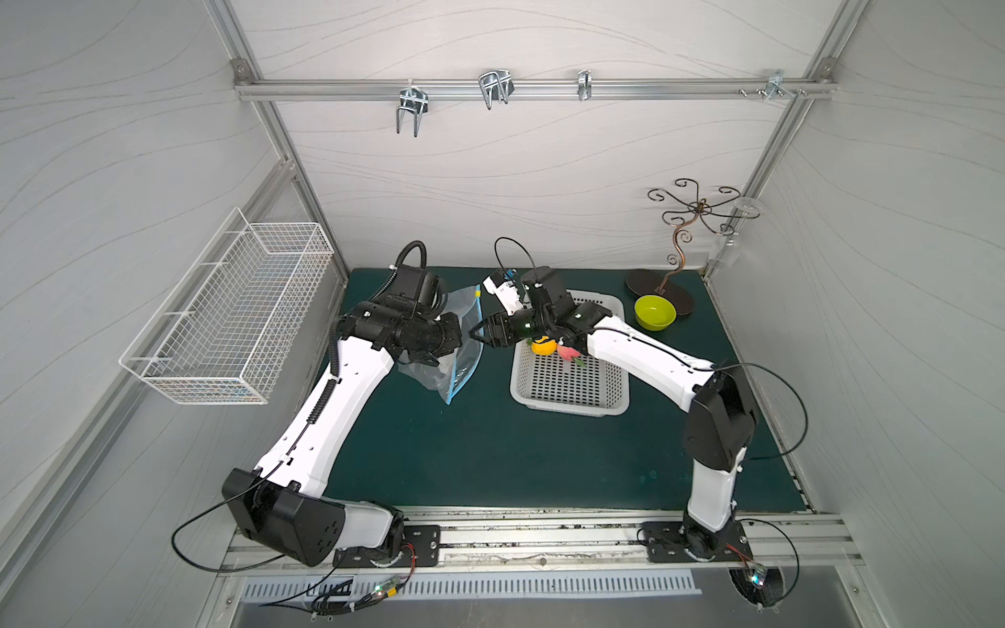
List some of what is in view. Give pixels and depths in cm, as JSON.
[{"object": "bronze wire jewelry stand", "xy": [640, 283], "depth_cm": 118.3}, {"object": "green plastic bowl", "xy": [655, 313], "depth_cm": 111.8}]
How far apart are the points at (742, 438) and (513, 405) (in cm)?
45.5
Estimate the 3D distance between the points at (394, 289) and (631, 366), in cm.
37.0
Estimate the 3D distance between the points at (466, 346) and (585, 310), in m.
0.323
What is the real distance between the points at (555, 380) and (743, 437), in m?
0.513
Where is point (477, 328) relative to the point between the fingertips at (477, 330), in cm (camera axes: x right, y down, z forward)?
0.4, -0.7, -4.7
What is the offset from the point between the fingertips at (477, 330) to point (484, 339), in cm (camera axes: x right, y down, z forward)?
1.9, 1.5, -5.3
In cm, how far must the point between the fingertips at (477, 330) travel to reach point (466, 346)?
6.9
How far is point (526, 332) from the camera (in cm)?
71.6
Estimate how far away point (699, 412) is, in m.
0.471
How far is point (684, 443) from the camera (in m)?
0.531
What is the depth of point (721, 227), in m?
0.866
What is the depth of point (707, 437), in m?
0.489
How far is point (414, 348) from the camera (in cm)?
55.6
